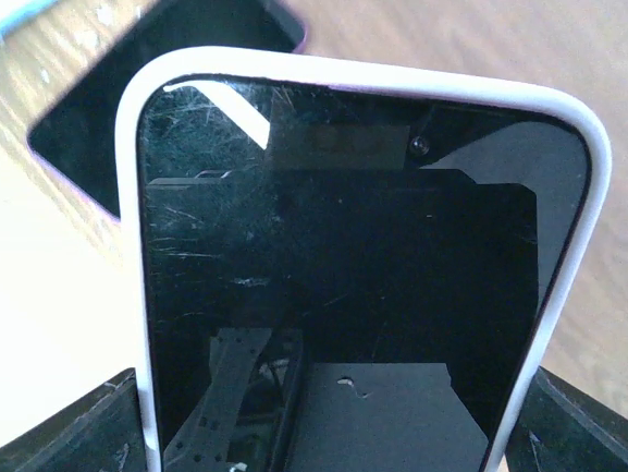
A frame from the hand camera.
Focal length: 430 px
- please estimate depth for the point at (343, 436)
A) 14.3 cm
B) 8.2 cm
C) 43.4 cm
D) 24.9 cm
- B)
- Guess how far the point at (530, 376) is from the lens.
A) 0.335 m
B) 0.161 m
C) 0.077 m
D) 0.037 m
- C)
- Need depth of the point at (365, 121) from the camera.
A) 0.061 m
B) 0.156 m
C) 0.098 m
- A)
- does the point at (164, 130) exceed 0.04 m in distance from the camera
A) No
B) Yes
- B)
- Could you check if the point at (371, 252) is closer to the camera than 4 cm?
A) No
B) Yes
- A)
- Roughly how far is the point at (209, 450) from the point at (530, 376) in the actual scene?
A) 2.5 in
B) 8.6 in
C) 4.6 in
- A)
